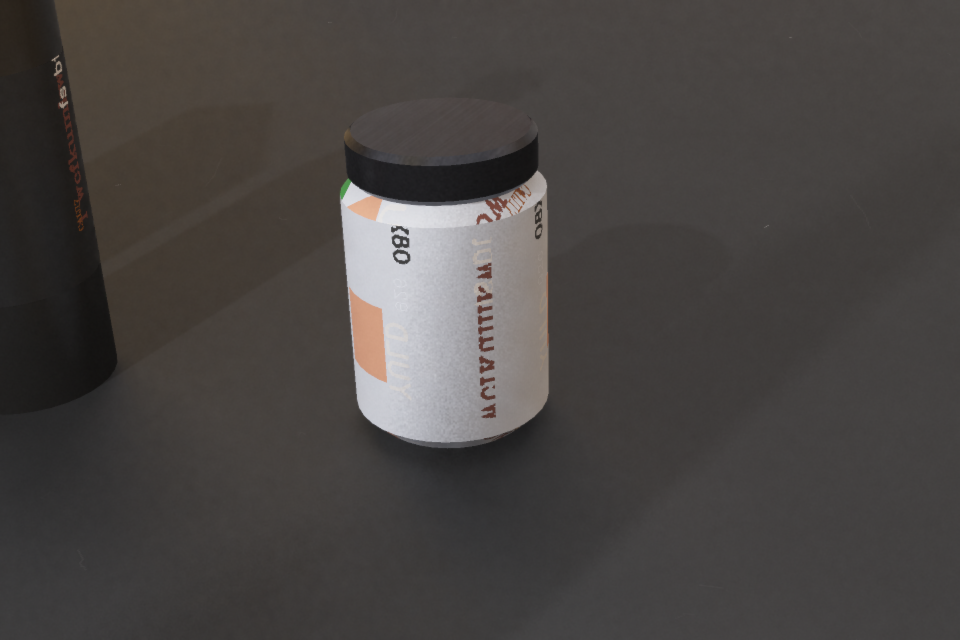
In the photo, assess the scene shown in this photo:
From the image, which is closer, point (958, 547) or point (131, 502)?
point (958, 547)

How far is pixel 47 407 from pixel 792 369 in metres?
0.256

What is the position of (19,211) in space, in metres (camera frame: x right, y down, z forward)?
(-0.146, -0.034, 0.422)

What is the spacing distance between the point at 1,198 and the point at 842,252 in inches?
12.84

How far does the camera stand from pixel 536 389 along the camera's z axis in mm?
424

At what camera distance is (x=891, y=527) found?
1.242ft

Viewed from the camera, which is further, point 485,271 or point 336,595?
point 485,271

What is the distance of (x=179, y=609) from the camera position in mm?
356

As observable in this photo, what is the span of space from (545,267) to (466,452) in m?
0.064

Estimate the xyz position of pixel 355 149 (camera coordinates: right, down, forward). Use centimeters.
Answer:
(-3.6, -5.0, 38.9)

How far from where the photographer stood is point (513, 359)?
0.410 m

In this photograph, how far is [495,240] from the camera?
0.388m

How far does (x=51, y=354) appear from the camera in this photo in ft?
1.464

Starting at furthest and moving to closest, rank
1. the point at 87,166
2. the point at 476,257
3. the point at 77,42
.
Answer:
the point at 77,42
the point at 87,166
the point at 476,257

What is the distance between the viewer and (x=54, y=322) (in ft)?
1.453

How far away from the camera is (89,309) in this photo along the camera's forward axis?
0.454 m

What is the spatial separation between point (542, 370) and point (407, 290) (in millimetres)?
58
